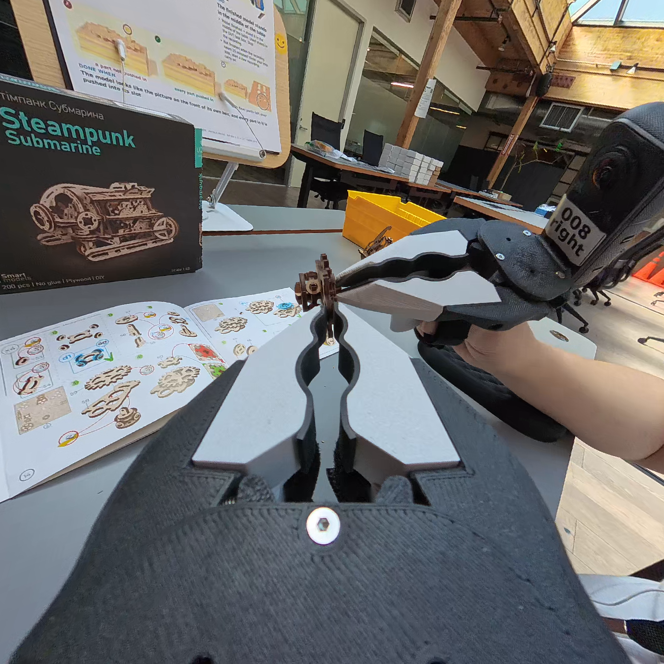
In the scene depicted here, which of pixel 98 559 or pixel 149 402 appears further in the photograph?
pixel 149 402

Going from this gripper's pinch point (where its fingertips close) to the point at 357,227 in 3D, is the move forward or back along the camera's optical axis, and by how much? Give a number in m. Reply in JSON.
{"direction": "forward", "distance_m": 0.496}

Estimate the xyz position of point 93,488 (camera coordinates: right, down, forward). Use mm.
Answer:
(-142, 93, 166)

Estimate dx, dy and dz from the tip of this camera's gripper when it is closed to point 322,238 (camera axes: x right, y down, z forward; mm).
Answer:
(-22, -204, 496)

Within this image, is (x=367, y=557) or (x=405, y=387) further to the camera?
(x=405, y=387)

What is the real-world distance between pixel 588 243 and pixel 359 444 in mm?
203

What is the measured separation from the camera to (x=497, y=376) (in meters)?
0.298

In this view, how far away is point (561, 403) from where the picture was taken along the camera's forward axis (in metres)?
0.292

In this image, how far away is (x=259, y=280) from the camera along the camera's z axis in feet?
1.359

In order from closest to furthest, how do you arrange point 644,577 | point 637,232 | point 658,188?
point 658,188 → point 637,232 → point 644,577

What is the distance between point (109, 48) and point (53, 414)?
42.4 centimetres

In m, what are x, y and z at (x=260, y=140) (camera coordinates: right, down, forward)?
(-0.122, -0.327, 0.475)

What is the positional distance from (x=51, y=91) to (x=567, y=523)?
167.5 centimetres

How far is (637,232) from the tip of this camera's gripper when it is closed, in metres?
0.182

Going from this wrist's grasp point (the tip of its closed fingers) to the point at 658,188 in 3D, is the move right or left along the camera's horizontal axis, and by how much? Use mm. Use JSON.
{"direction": "right", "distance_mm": 155}

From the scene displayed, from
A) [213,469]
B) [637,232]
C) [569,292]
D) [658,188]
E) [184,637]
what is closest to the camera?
[184,637]

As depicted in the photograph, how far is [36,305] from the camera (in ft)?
0.873

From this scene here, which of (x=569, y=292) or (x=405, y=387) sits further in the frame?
(x=569, y=292)

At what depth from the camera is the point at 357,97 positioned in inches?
191.99

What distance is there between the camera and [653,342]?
3.109 metres

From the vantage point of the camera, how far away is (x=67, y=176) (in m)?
0.248

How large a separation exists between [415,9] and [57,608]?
7240mm

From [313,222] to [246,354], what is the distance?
54.5 centimetres

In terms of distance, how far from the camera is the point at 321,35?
391.6 cm

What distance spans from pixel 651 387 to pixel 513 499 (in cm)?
36.3

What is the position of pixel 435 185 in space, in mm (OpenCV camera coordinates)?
(1410, -1983, 3781)

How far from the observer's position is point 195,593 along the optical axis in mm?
43
